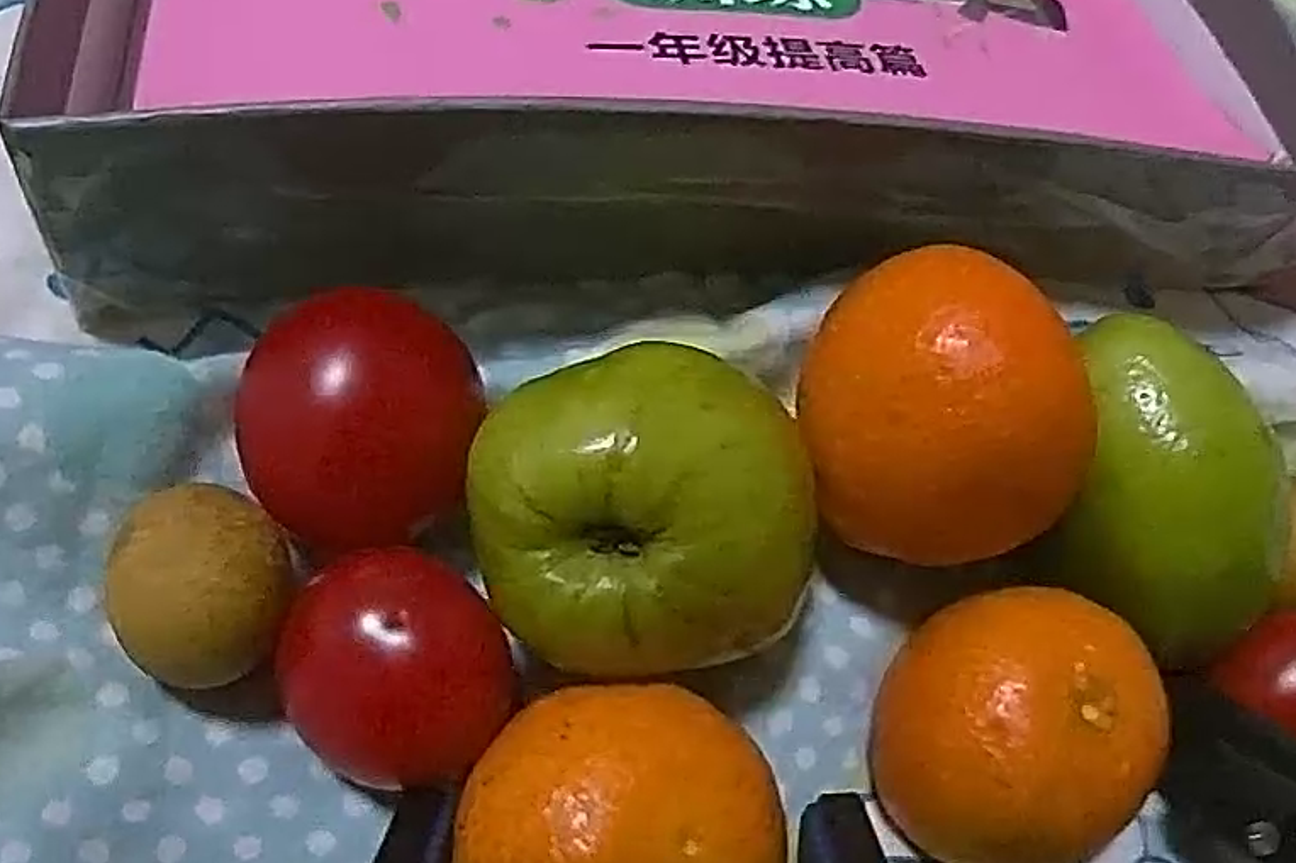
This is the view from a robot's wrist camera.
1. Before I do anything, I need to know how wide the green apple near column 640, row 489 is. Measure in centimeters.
3.8 centimeters
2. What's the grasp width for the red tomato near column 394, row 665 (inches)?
1.0 inches
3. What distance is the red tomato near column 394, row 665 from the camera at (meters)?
0.106 meters
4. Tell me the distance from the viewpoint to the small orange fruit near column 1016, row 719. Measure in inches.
4.8 inches
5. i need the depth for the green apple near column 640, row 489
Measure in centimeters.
10.6 centimeters
